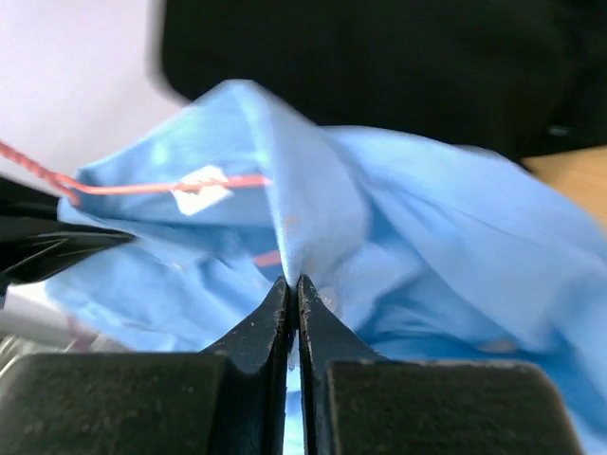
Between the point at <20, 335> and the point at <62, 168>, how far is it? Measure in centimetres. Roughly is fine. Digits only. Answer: 36
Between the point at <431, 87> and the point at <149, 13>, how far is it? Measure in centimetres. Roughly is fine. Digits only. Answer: 63
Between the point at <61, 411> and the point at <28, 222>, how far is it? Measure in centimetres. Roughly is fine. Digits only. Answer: 23
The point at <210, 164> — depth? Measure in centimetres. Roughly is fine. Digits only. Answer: 21
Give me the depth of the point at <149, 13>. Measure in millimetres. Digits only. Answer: 687
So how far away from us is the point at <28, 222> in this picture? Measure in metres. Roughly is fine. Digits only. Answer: 0.21
